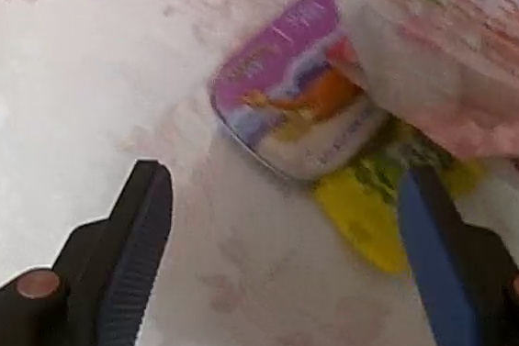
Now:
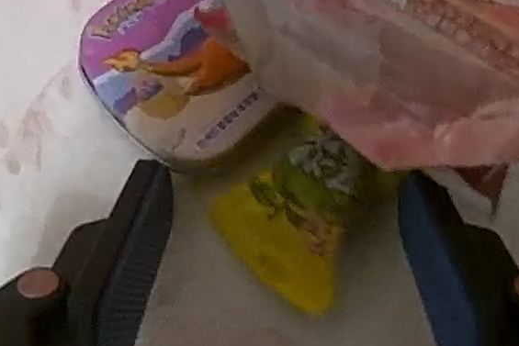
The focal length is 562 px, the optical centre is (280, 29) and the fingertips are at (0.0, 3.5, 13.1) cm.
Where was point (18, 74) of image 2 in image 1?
[150, 92]
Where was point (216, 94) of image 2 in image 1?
[330, 122]
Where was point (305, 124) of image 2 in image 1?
[401, 130]
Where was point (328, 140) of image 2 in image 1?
[416, 141]
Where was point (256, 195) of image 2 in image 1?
[358, 176]
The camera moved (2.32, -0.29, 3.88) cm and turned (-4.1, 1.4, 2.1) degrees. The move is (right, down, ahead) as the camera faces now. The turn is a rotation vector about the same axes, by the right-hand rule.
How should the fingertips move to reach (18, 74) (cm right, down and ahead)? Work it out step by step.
In image 1: (150, 92)
Lens distortion: too large to triangulate
Estimated depth: about 13.5 cm
Right of the camera: about -6.8 cm
Down from the camera: about 1.2 cm
Offset = (right, down, depth) - fingertips = (-6.8, 1.2, 13.5) - (0.0, 3.5, 13.1) = (-6.8, -2.3, 0.4) cm
Between the fingers? no
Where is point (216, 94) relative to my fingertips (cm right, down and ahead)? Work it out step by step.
In image 1: (330, 122)
Lens distortion: small
Without the rotation = (330, 122) rotated by (4.1, -1.4, -2.1) degrees = (318, 79)
Disparity in x = 318 - 216 = 102 px
Pixels from centre = 318 - 280 = 38 px
Depth = (focal length * move right - pixels from centre * move ahead) / disparity = (562 * 2.32 - 38 * 3.88) / 102 = (1303.84 - 147.44) / 102 = 1156.4 / 102 = 11.3 cm
Right of the camera = (x - centre x) * depth / focal length = (216 - 280) * 11.3 / 562 = -1.3 cm
Down from the camera = (y - centre y) * depth / focal length = (94 - 29) * 11.3 / 562 = 1.3 cm
Offset = (right, down, depth) - fingertips = (-1.3, 1.3, 11.3) - (0.0, 3.5, 13.1) = (-1.3, -2.2, -1.8) cm
Between the fingers? no
